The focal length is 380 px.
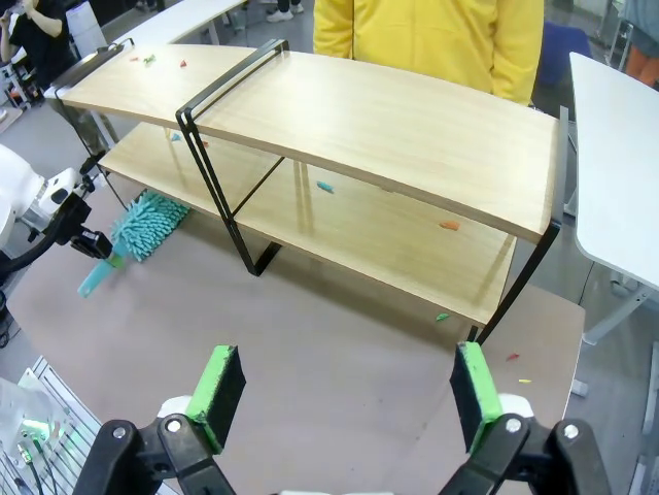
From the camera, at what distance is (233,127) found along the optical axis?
517 millimetres

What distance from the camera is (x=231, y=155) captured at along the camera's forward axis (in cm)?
84.1

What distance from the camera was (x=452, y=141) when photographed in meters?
0.441

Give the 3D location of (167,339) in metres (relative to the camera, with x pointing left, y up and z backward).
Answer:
(0.320, -0.164, -0.712)

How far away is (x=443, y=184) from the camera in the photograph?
1.318ft

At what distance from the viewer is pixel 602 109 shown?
93.0 centimetres

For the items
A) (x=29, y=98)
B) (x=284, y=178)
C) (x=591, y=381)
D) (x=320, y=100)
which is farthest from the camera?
(x=29, y=98)

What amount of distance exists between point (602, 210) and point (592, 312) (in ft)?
2.600

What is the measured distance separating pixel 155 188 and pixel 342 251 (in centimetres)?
47.5

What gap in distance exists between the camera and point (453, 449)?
0.546 meters

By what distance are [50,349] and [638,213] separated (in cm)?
148.3

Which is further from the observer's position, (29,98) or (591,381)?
(29,98)

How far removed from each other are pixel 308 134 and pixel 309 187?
0.277m

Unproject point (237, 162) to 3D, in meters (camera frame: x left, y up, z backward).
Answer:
(0.195, 0.218, -0.815)

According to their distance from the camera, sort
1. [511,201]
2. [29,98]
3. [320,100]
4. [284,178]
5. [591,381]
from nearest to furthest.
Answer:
[511,201], [320,100], [284,178], [591,381], [29,98]

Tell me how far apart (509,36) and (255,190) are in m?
0.600

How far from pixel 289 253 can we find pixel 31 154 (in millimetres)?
3132

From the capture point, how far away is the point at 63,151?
234.1cm

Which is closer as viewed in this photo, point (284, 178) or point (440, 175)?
point (440, 175)

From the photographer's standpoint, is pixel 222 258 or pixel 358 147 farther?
pixel 222 258

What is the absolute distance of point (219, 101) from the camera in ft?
1.870

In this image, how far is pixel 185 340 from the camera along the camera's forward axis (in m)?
0.707

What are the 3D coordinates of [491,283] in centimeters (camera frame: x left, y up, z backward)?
(-27.0, -3.8, -56.4)
